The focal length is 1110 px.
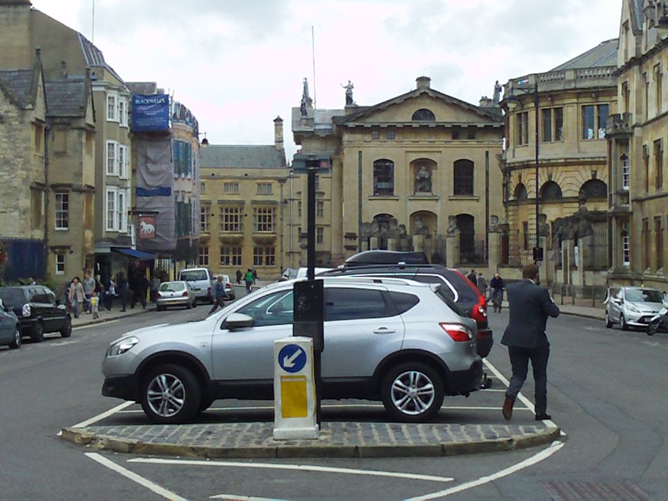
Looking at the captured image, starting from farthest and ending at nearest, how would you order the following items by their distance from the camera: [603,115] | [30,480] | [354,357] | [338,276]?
[603,115] → [338,276] → [354,357] → [30,480]

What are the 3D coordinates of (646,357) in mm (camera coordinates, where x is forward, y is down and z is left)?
(23688, 2296, -6693)

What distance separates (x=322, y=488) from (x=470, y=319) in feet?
16.4

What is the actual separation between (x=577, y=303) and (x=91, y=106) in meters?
25.5

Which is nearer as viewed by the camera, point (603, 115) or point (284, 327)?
point (284, 327)

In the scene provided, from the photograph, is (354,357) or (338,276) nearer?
(354,357)

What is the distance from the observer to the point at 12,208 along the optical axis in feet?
158

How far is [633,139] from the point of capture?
51844 mm

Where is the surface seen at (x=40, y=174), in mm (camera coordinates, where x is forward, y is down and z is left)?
(50312, -3454, 13356)

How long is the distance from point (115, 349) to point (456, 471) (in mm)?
4868

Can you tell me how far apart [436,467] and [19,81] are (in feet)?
142

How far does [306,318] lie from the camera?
445 inches

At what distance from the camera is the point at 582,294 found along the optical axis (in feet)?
180

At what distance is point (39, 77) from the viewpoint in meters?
49.0

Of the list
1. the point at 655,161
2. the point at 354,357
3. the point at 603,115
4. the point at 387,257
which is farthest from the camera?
the point at 603,115

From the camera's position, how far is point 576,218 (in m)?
55.6

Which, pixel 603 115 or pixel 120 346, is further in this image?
pixel 603 115

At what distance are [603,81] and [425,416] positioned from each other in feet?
194

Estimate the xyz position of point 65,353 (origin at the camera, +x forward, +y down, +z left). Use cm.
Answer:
(2528, 236, 613)

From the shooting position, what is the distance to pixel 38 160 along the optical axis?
1973 inches

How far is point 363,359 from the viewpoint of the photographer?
1252cm

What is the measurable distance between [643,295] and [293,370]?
26937 mm

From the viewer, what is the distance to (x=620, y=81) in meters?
54.1
